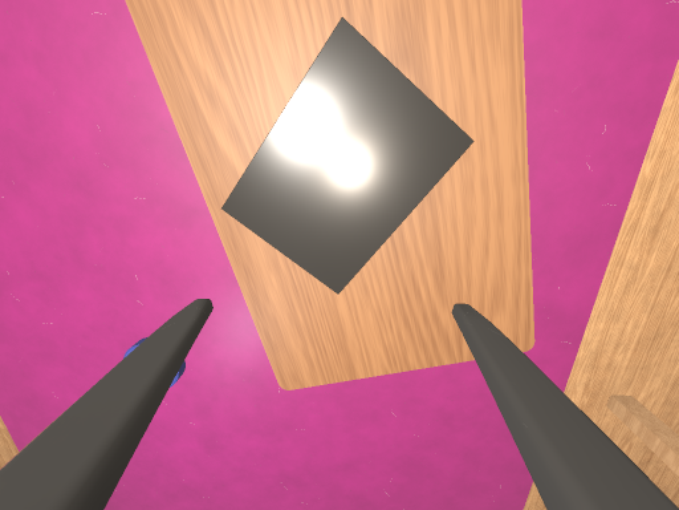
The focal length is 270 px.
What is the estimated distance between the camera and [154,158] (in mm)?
351

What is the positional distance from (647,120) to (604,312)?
1.044m

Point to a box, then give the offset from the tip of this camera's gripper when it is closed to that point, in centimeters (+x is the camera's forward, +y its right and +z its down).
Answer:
[345,161], offset (20.0, 0.9, -12.7)

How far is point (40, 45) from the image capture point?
12.46 inches

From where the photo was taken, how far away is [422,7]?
28.5cm

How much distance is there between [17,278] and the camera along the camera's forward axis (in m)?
0.419

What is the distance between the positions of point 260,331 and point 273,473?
32.3 centimetres

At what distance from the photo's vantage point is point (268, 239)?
0.345 meters

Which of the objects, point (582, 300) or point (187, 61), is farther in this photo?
point (582, 300)

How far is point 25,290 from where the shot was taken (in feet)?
1.394

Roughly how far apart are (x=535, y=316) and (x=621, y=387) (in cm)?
124.7

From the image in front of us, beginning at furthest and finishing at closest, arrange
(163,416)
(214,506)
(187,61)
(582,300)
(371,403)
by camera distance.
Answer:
(214,506) > (163,416) > (371,403) > (582,300) > (187,61)

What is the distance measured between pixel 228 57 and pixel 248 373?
445 millimetres

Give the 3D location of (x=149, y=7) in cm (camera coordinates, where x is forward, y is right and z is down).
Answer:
(29.8, -20.7, -26.9)

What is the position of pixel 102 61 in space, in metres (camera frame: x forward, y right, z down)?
(0.318, -0.276, -0.225)

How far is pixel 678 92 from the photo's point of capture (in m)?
0.800

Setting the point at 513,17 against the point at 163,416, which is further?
the point at 163,416

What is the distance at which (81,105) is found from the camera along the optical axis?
1.099ft
